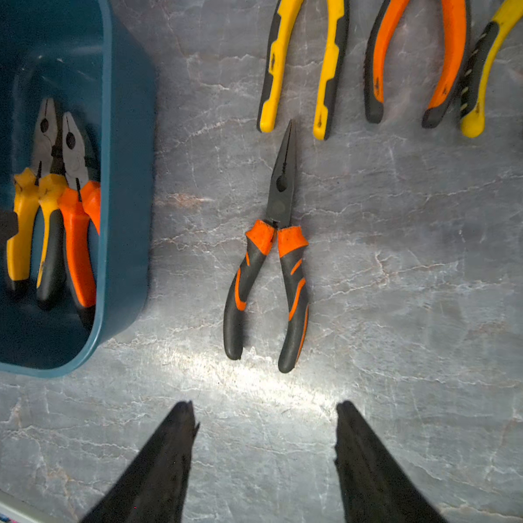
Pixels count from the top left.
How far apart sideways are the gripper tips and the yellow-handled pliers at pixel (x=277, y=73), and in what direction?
In the left-right direction, the yellow-handled pliers at pixel (x=277, y=73) are displaced from the claw by 0.01 m to the right.
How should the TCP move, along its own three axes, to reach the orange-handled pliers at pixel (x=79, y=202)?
The move that takes the tool tip to the orange-handled pliers at pixel (x=79, y=202), in its own frame, is 0.15 m to the left, 0.02 m up and 0.17 m forward.
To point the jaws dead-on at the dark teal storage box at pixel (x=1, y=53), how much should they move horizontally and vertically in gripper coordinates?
Aligning the claw with the dark teal storage box at pixel (x=1, y=53) in the gripper's own frame takes 0.22 m to the left and 0.12 m up.
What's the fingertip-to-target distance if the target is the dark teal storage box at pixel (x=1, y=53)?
Distance from the claw tips to the dark teal storage box at pixel (x=1, y=53) is estimated at 0.33 m.
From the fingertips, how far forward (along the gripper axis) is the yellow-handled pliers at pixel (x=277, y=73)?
The along-axis distance from the fingertips to the yellow-handled pliers at pixel (x=277, y=73) works out to 0.17 m.
